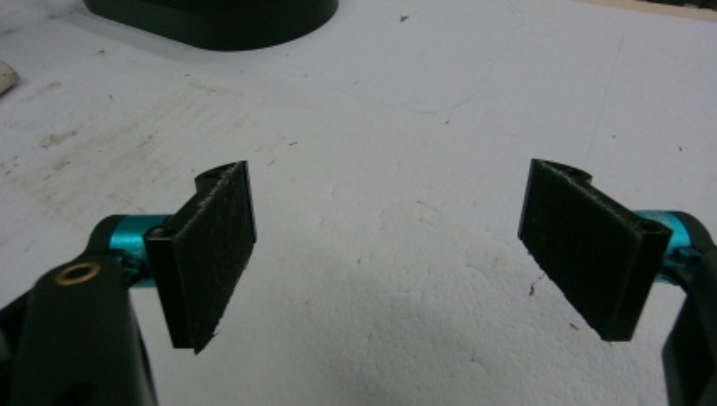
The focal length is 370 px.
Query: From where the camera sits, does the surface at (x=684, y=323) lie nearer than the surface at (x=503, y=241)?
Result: Yep.
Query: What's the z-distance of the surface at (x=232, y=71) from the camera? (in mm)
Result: Along the camera's viewing axis, the surface at (x=232, y=71) is 269 millimetres out.
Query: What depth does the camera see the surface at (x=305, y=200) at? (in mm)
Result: The distance from the camera to the surface at (x=305, y=200) is 183 millimetres.
